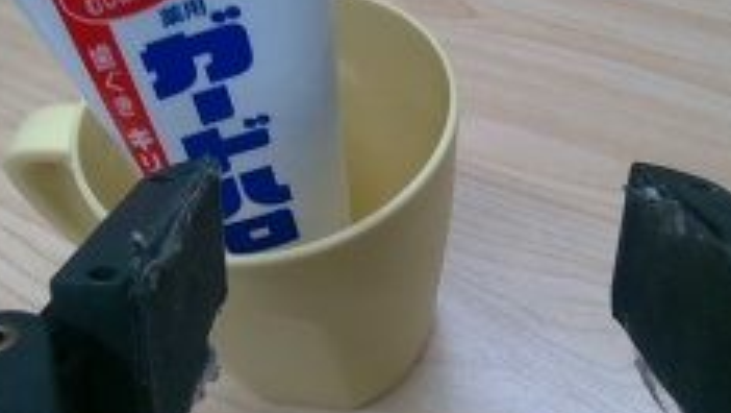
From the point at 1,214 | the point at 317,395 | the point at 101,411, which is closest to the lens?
the point at 101,411

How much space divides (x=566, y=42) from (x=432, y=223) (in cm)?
18.4

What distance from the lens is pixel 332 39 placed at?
0.426 ft

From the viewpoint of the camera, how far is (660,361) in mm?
89

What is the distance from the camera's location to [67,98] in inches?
12.34

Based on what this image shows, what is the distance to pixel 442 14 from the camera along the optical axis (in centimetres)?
32.1

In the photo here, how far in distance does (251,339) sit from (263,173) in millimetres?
43

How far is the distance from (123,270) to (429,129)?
11.4 centimetres

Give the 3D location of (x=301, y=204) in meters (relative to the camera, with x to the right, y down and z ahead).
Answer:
(-0.014, 0.000, 0.151)

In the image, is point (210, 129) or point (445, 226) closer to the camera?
point (210, 129)

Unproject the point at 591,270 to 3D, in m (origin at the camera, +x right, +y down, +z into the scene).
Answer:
(0.077, 0.022, 0.231)

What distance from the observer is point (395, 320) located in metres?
0.171

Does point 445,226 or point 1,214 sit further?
point 1,214

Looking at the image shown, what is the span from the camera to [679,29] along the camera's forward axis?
29.8cm

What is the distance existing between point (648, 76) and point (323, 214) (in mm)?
188

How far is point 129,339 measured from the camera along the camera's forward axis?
69 millimetres

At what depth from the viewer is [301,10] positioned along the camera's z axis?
0.388 ft

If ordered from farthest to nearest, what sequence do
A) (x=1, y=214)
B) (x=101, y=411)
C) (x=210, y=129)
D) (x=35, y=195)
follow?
(x=1, y=214) > (x=35, y=195) > (x=210, y=129) > (x=101, y=411)

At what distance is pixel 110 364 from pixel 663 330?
6.7cm

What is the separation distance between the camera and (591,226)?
24.1 cm

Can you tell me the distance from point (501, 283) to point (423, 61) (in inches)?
3.82

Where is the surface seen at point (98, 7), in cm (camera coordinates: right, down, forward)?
(-4.4, -3.3, 11.1)

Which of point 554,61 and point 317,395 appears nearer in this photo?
point 317,395
